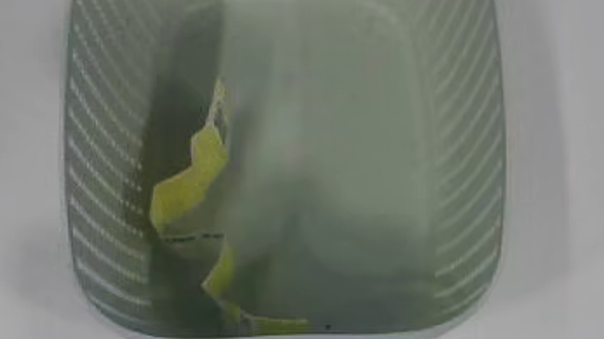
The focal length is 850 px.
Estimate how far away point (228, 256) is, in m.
0.370
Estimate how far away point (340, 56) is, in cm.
39.9
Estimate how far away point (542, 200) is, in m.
0.385
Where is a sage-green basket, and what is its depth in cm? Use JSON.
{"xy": [467, 141], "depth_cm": 35.0}
